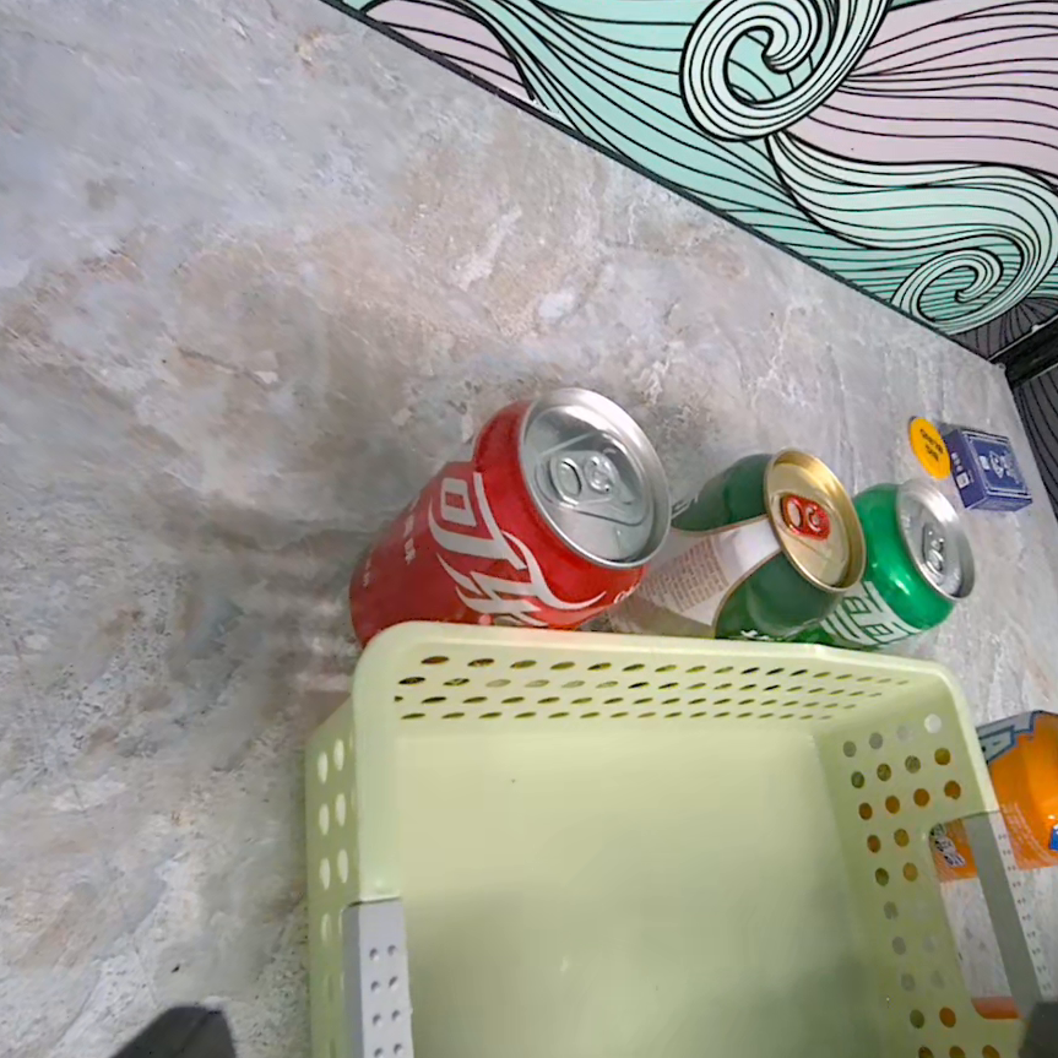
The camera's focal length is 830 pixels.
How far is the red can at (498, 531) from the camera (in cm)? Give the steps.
Actual size ≈ 6.0 cm
Edge pixels: (438, 472), (588, 619)
Size in the image = sqrt((588 - 438)^2 + (619 - 472)^2) = 210 px
Distance from the camera = focal length * actual size / size in the image = 830 * 6.0 / 210 = 23.7 cm
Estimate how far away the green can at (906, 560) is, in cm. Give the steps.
Actual size ≈ 7.5 cm
Edge pixels: (870, 648), (937, 486)
Size in the image = sqrt((937 - 870)^2 + (648 - 486)^2) = 175 px
Distance from the camera = focal length * actual size / size in the image = 830 * 7.5 / 175 = 35.6 cm
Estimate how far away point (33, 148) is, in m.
0.289
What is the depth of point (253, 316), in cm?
32.0
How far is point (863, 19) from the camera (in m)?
0.517
